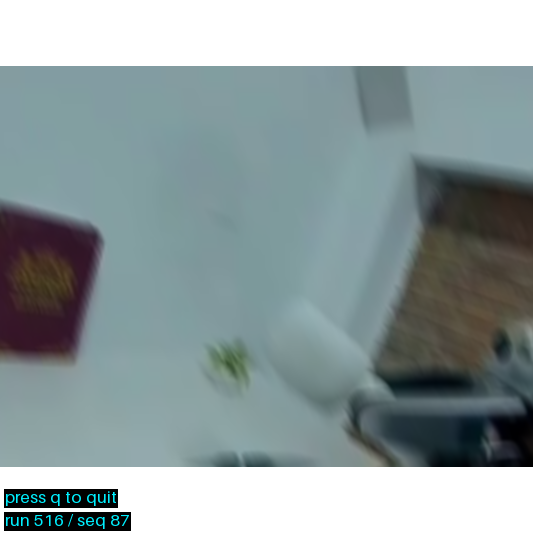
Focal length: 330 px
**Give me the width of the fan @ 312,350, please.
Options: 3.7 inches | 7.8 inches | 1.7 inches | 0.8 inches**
1.7 inches

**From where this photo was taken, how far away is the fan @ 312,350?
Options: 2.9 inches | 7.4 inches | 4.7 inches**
7.4 inches

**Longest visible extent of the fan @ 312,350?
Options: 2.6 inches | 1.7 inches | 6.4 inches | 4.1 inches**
2.6 inches

